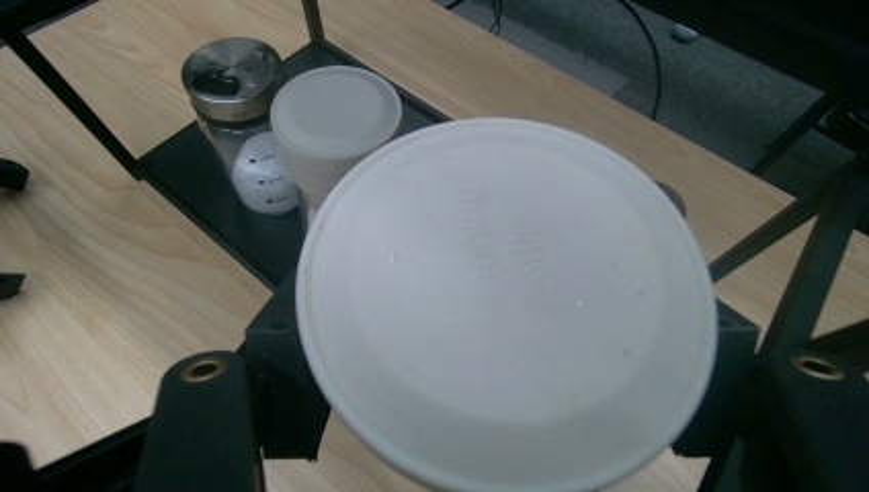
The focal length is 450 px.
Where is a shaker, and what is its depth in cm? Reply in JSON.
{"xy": [230, 70], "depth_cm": 25.7}
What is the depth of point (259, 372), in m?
0.075
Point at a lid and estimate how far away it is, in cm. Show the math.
Position in the image: (505, 302)
Edge pixels: (298, 304), (714, 304)
Apparent span = 714 - 298 = 416 px
True span ~ 6.7 cm
Depth = focal length * true span / apparent span = 450 * 6.7 / 416 = 7.2 cm
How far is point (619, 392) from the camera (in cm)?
6.5
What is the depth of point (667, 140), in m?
0.412
